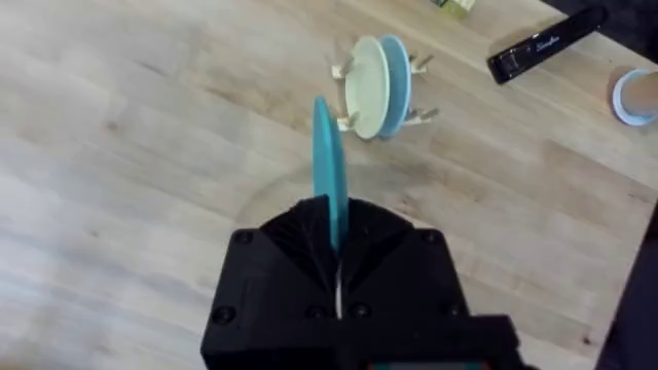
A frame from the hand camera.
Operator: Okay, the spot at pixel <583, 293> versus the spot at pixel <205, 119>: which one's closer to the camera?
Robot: the spot at pixel <205, 119>
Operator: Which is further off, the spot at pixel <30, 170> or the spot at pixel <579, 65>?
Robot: the spot at pixel <579, 65>
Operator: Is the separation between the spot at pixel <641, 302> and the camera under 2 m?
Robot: yep
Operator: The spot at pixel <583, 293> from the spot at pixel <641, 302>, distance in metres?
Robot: 0.635 m
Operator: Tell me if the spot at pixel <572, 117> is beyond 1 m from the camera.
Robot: nope
